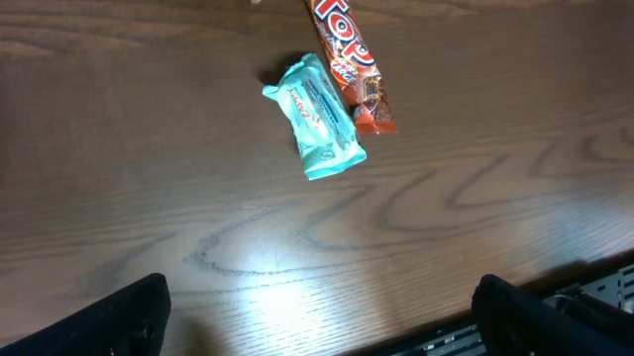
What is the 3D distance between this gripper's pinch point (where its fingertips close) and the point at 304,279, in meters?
0.286

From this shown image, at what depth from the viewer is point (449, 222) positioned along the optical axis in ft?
1.351

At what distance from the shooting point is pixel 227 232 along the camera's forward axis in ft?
1.119

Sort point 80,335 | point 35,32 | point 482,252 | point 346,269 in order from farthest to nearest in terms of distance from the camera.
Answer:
point 482,252
point 346,269
point 35,32
point 80,335

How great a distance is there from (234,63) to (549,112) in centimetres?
41.6

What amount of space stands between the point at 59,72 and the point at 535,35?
1.771 ft

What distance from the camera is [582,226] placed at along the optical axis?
47.6 cm

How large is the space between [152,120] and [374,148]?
236mm

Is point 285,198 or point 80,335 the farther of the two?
point 285,198

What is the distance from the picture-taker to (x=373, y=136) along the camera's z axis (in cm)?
37.2

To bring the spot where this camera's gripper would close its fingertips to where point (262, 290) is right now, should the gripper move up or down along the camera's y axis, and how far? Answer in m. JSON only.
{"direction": "down", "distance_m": 0.090}

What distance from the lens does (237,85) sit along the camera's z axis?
1.072ft

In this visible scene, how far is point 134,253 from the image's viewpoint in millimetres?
319

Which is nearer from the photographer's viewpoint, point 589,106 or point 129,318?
point 129,318

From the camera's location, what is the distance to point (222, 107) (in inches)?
12.82

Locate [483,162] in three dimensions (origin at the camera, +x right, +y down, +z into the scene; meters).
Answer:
(0.213, -0.021, 0.416)

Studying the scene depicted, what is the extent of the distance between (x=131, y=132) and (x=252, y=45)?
145mm

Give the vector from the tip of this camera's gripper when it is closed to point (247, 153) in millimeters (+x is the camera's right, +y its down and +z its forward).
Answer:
(-75, -60, 242)

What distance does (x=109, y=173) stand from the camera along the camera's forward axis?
30.5 centimetres

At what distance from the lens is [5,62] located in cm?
27.5

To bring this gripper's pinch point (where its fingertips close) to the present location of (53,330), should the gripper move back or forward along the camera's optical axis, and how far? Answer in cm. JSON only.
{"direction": "back", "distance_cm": 3.2}

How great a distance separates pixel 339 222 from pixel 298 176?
7.3cm

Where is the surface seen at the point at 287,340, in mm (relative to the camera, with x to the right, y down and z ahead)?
(-37, 188, 372)

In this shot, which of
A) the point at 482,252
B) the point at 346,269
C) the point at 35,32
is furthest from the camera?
the point at 482,252

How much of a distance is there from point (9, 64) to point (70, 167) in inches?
3.85

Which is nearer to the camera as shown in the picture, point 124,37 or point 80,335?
point 80,335

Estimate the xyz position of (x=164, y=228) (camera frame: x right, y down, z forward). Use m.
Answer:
(-0.157, 0.051, 0.324)
